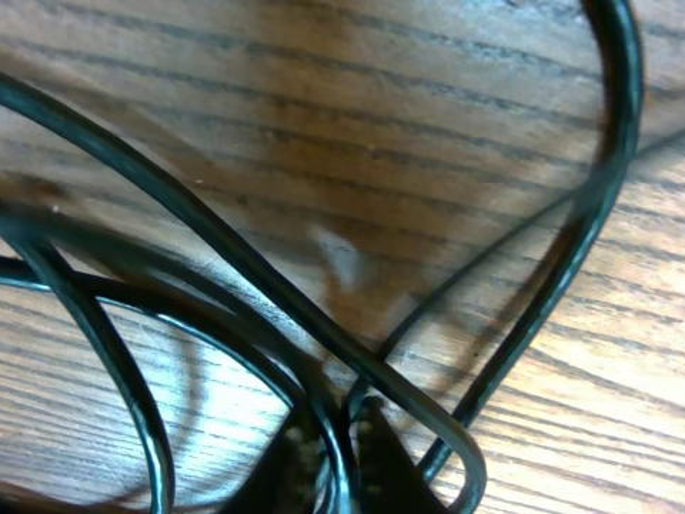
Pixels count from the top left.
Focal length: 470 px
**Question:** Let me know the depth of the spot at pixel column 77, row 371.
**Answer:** ~108 millimetres

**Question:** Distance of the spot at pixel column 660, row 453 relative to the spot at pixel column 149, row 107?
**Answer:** ~150 millimetres

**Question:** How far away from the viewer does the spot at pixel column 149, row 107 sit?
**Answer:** ~82 millimetres

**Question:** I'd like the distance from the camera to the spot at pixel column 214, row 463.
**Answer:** ~123 millimetres

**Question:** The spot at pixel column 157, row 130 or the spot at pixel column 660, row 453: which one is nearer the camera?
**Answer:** the spot at pixel column 157, row 130

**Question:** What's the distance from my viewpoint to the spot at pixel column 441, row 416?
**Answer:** ~108 millimetres

